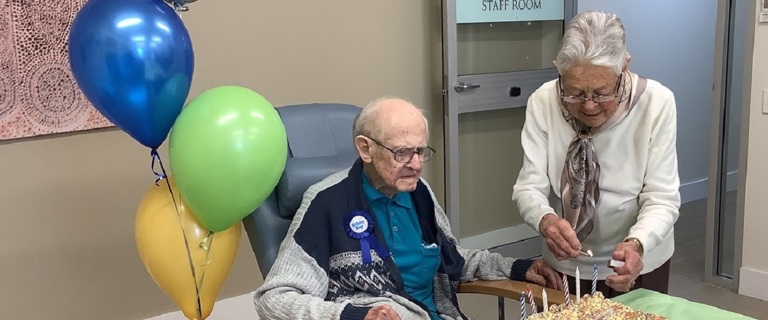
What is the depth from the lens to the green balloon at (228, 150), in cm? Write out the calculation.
Edge pixels: (223, 85), (223, 230)
Physical size across the view: about 35.0 cm
Size in pixels = 230 - 85 = 145 px
Focal length: about 740 px
Depth = focal length * physical size / size in pixels = 740 * 35.0 / 145 = 178.6 cm
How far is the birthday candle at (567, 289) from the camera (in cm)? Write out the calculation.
Edge pixels: (564, 274), (568, 305)
Physical size across the view: about 6.8 cm
Size in pixels = sqrt((568 - 564)^2 + (305 - 274)^2) = 31 px
Depth = focal length * physical size / size in pixels = 740 * 6.8 / 31 = 162.3 cm
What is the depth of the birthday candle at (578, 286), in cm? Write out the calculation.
Edge pixels: (576, 266), (578, 302)
Physical size across the view: about 7.4 cm
Size in pixels = sqrt((578 - 576)^2 + (302 - 266)^2) = 36 px
Depth = focal length * physical size / size in pixels = 740 * 7.4 / 36 = 152.1 cm
